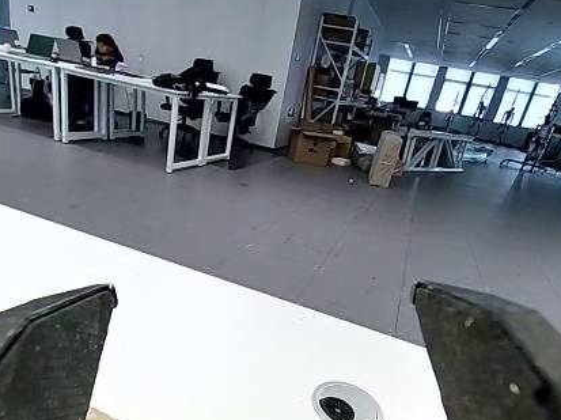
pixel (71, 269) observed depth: 462 millimeters
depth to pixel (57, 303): 72 millimeters
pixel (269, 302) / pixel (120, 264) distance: 189 millimeters
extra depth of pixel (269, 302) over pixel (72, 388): 394 millimeters
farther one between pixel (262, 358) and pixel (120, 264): pixel (120, 264)
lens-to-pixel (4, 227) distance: 534 millimeters
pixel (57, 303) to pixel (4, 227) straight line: 564 millimeters
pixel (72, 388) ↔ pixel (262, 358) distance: 316 millimeters
